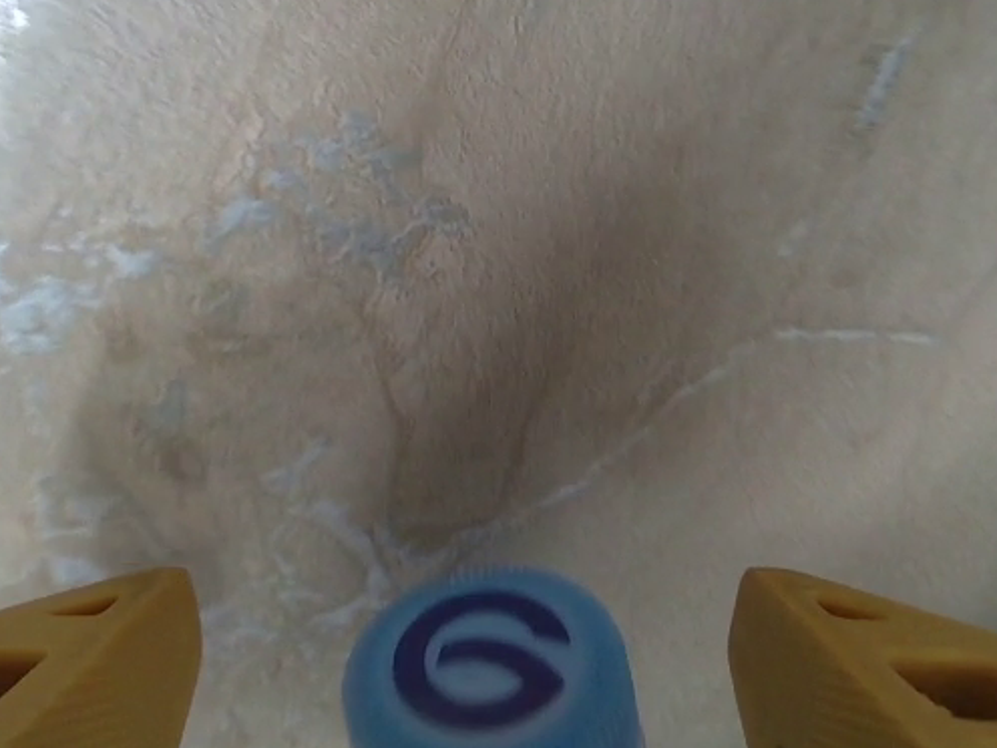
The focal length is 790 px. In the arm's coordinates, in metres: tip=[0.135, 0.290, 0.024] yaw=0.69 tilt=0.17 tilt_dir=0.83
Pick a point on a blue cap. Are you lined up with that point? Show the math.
Blue cap: pixel (495, 682)
Where the gripper would land: (465, 604)
Error right in the image: about 0.001 m
Error up in the image: about 0.002 m
Image right, in the arm's axes = (cos(yaw), sin(yaw)) = (cos(0.69), sin(0.69)) = (0.771, 0.637)
Image up, in the arm's axes = (-sin(yaw), cos(yaw)) = (-0.637, 0.771)
Move = error right * image right + error up * image up = 0.001 * (0.771, 0.637) + 0.002 * (-0.637, 0.771) = (-0.001, 0.002) m
New position = tip + move = (0.135, 0.290) + (-0.001, 0.002) = (0.134, 0.292) m
Length of the move = sqrt((-0.001)^2 + 0.002^2) = 0.002 m
Lined up (within 0.02 m)? 0.002 < 0.02, so yes
